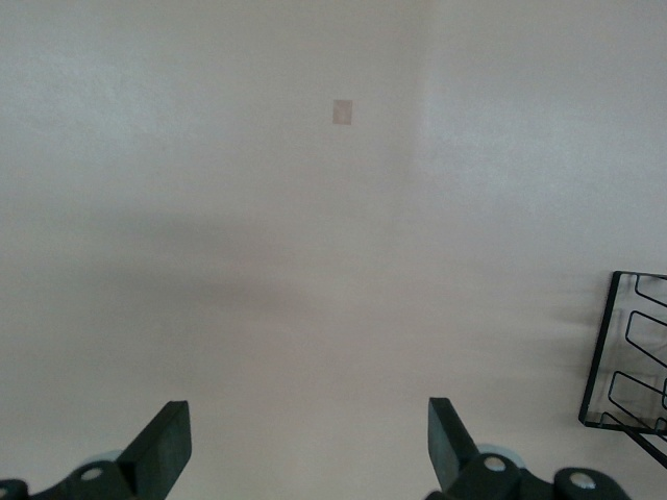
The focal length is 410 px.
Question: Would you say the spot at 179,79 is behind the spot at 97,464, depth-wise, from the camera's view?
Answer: yes

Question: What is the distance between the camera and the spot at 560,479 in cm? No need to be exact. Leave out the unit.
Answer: 10

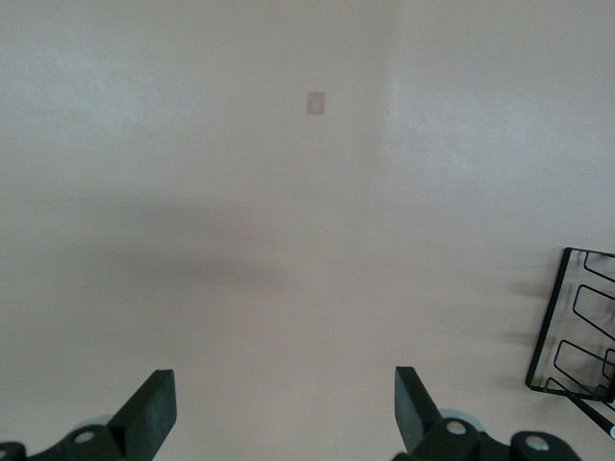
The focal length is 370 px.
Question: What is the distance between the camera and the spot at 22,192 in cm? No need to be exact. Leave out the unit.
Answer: 54

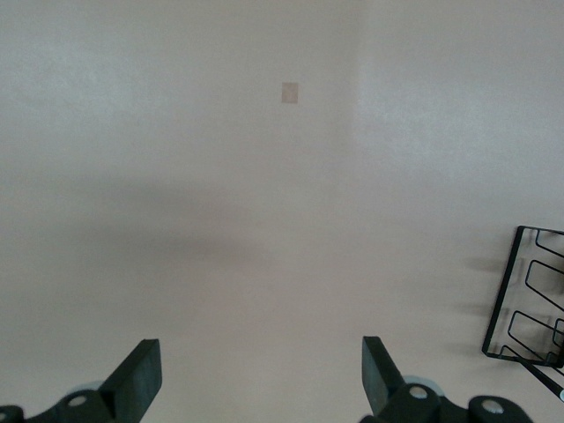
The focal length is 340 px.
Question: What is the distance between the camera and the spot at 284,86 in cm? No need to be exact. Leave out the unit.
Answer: 51

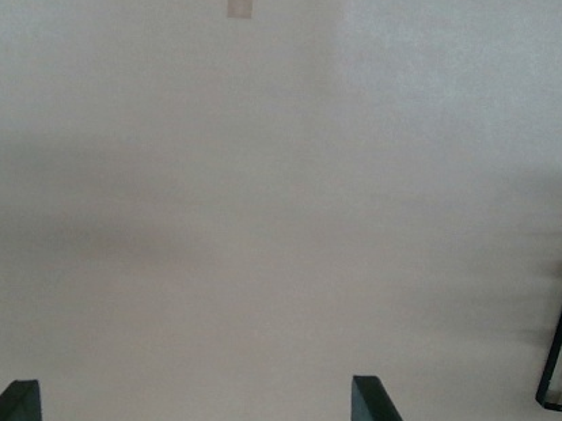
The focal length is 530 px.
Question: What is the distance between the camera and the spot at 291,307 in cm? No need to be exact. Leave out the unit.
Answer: 57

